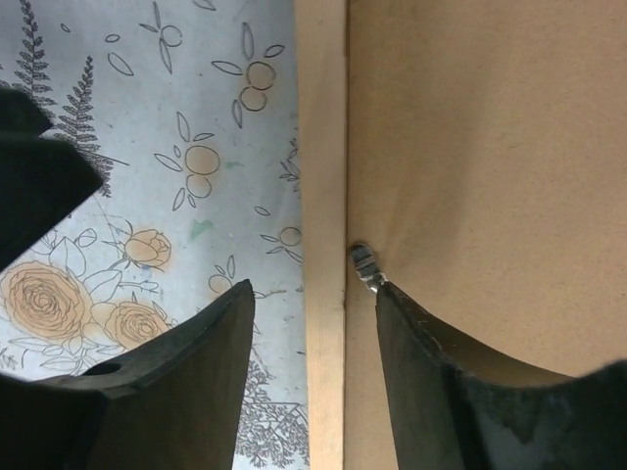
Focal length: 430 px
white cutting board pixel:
Not in this picture
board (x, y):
534,147
